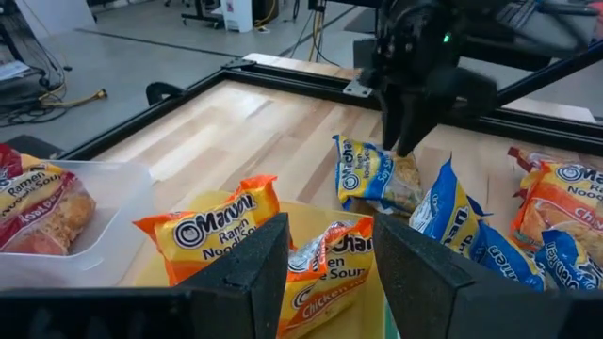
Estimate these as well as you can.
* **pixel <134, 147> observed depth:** 479mm
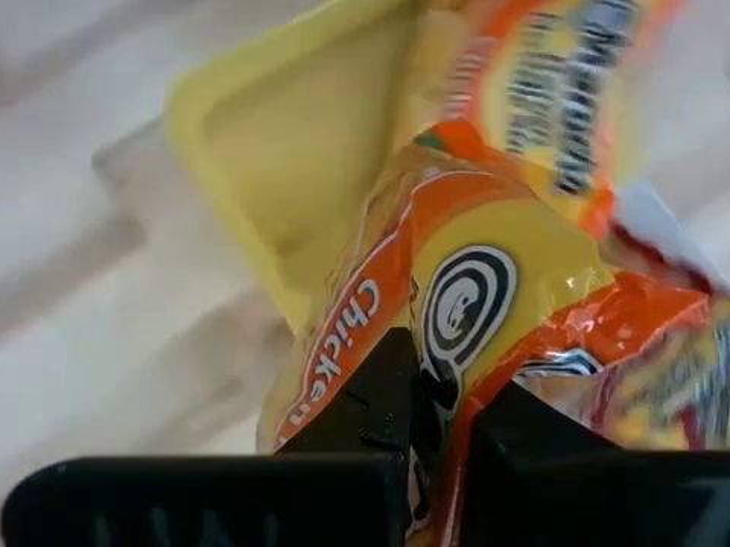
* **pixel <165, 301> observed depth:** 243mm
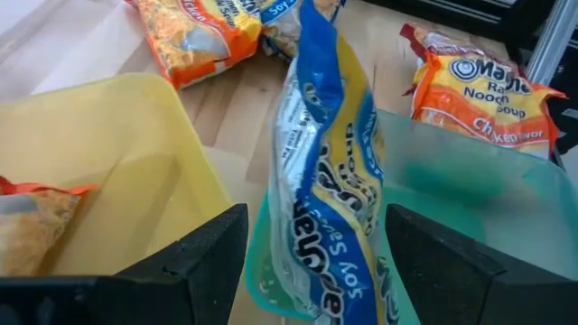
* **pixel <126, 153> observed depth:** 210mm
